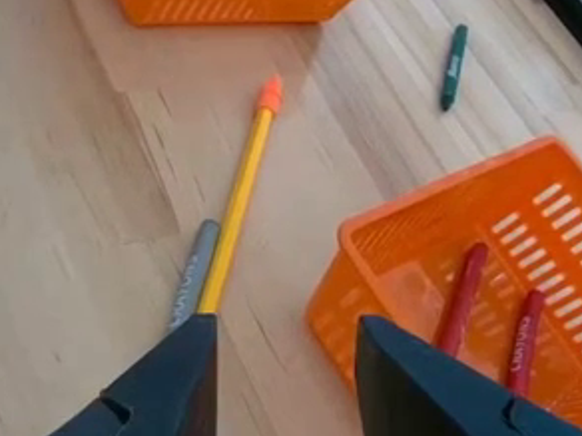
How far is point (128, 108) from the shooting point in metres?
0.276

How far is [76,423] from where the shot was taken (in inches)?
2.61

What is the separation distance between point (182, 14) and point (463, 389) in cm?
26.6

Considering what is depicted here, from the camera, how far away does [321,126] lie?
0.328m

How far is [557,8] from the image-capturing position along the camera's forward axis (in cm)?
52.5

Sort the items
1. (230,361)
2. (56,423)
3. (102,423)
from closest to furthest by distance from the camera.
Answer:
(102,423), (56,423), (230,361)

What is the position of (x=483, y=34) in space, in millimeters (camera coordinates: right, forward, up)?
(130, 456, 125)

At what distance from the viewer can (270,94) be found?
0.311m

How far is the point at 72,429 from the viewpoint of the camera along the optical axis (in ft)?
0.214

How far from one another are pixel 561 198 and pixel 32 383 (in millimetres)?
242

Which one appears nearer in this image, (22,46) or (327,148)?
(22,46)

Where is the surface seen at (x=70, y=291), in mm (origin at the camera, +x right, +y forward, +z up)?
(-77, 221, -26)

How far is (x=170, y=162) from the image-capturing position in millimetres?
271

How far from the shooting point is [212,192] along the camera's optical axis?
0.273 m

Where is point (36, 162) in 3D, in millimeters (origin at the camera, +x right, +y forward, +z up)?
(-98, 241, 21)

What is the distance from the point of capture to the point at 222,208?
0.271 m

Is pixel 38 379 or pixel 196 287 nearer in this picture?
pixel 38 379

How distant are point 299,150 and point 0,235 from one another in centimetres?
14.5

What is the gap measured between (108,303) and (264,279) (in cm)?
6.5

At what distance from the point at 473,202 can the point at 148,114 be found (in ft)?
0.488

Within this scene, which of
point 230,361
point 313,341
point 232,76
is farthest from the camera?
point 232,76

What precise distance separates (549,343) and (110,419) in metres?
0.289

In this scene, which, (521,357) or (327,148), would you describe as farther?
(327,148)
